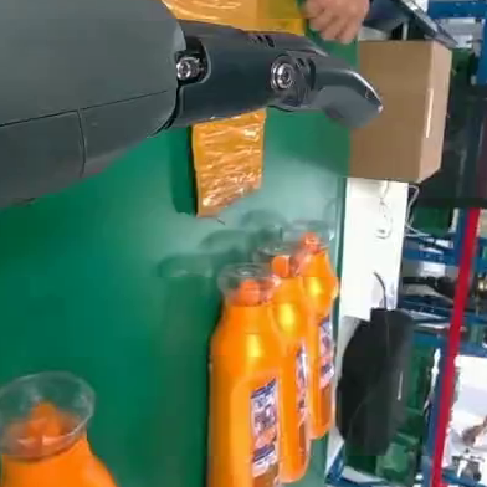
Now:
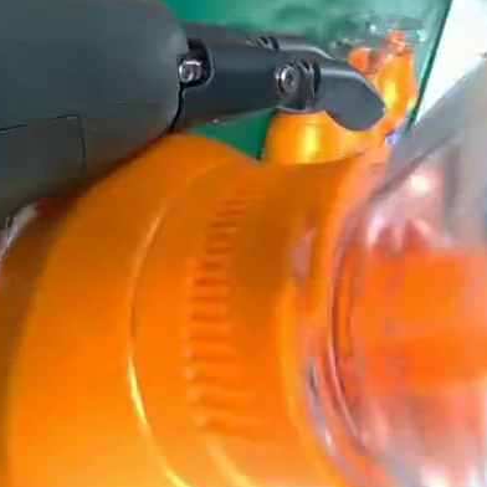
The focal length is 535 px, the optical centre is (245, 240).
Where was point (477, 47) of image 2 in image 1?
[376, 232]
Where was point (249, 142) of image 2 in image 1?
[195, 359]
